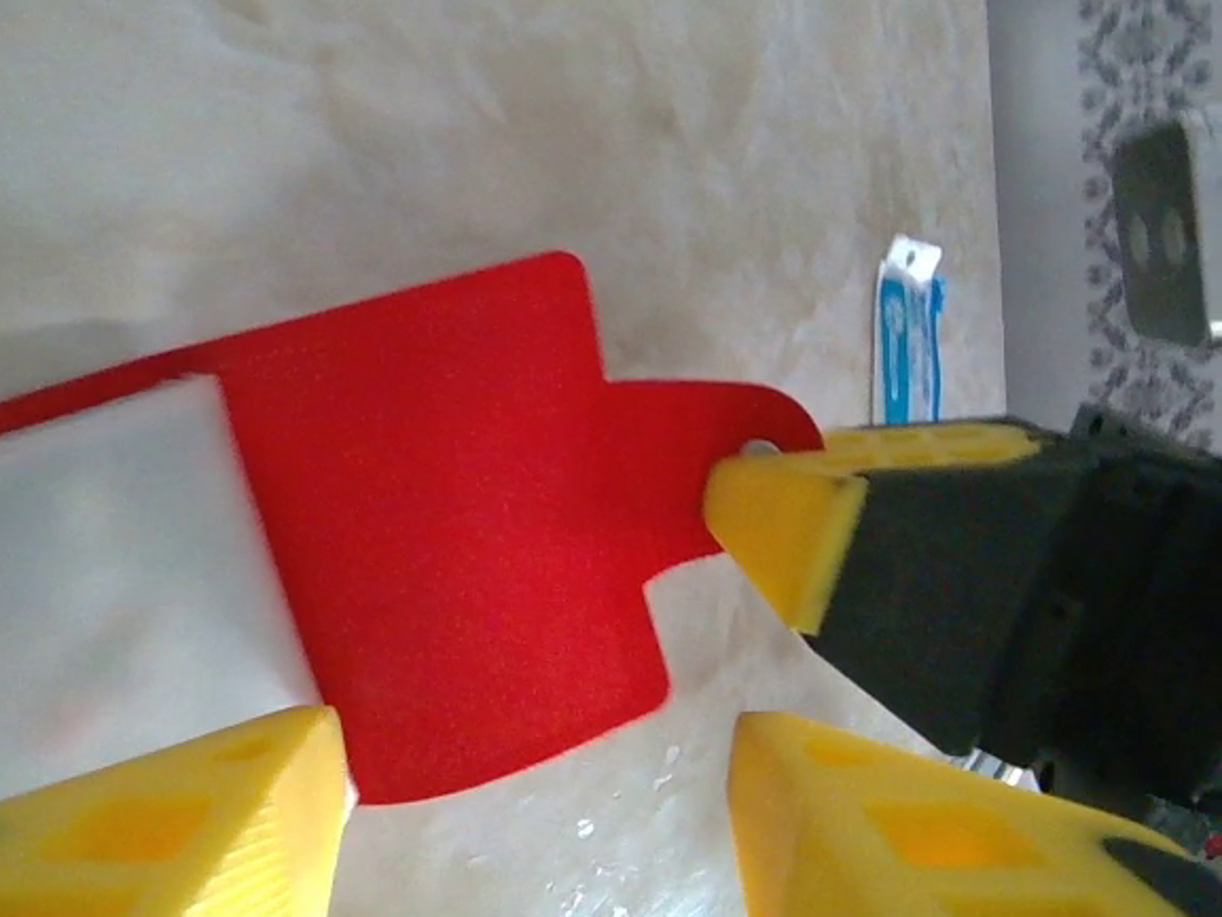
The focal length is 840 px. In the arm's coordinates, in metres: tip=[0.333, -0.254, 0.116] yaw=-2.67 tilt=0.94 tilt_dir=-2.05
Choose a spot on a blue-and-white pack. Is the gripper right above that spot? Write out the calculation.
Blue-and-white pack: at (909, 382)
Going straight down, the gripper lands at: (157, 634)
Offset right in the picture ~ 0.378 m
Offset up in the picture ~ 0.079 m
Picture right, in the arm's axes = (cos(yaw), sin(yaw)) = (cos(-2.67), sin(-2.67)) = (-0.891, -0.454)
Picture up, in the arm's axes = (-sin(yaw), cos(yaw)) = (0.454, -0.891)
Move = offset right * picture right + offset up * picture up = 0.378 * (-0.891, -0.454) + 0.079 * (0.454, -0.891) = (-0.301, -0.242) m
Goal = tip + move = (0.333, -0.254) + (-0.301, -0.242) = (0.032, -0.496) m
Length of the move = sqrt((-0.301)**2 + (-0.242)**2) = 0.386 m
Lined up (within 0.02 m)? 0.386 >= 0.02, so no
